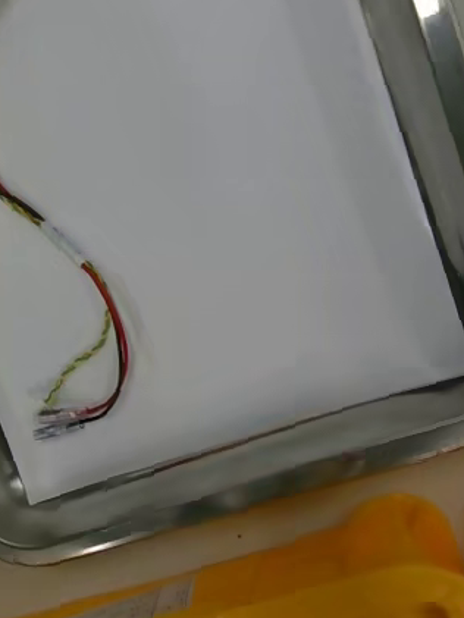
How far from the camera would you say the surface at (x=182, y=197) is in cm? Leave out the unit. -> 24.2
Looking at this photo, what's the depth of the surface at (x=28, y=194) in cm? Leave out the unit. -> 25.5
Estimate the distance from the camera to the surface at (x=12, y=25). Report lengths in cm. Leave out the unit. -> 24.4
